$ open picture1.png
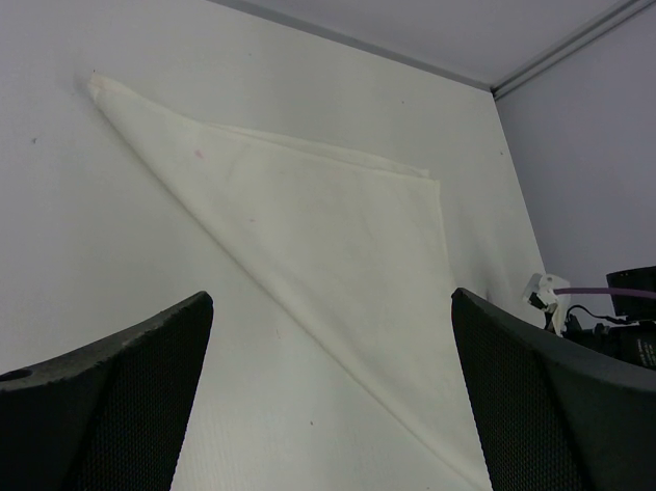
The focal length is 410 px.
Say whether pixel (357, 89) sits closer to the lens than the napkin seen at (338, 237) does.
nope
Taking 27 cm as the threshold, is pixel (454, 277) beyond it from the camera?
yep
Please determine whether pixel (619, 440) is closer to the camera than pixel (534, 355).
yep
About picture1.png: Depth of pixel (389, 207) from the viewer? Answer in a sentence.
The z-distance from the camera to pixel (389, 207) is 56.5 cm.
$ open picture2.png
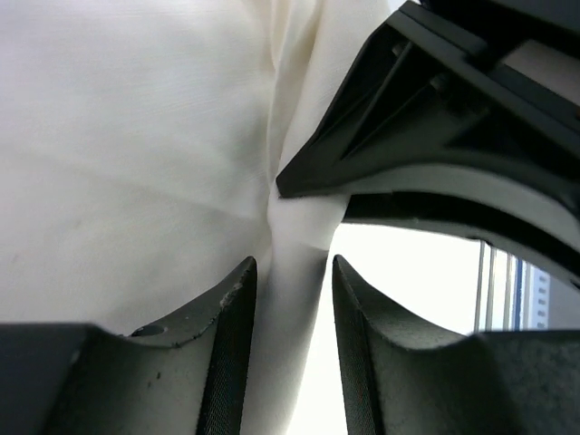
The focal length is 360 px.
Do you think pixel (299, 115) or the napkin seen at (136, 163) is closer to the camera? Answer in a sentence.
Out of pixel (299, 115) and the napkin seen at (136, 163), closest to the camera is the napkin seen at (136, 163).
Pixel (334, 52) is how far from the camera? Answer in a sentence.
In camera coordinates, pixel (334, 52) has a depth of 15.9 cm.
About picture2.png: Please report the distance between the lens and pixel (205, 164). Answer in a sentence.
From where the picture was taken, pixel (205, 164) is about 14.8 cm away.
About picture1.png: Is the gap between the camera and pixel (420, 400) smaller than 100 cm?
yep
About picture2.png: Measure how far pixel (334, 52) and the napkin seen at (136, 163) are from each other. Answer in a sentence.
The direct distance between pixel (334, 52) and the napkin seen at (136, 163) works out to 9.8 cm.
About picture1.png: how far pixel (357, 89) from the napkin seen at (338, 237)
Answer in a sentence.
The distance separating pixel (357, 89) and the napkin seen at (338, 237) is roughly 24.2 cm.
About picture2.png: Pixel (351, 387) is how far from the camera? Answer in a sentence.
Along the camera's viewing axis, pixel (351, 387) is 9.4 cm out.
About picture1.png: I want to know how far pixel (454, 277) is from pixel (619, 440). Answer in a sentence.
Pixel (619, 440) lies at a distance from pixel (454, 277) of about 56.1 cm.
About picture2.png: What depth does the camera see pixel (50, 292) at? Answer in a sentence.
The picture puts pixel (50, 292) at a depth of 11.3 cm.
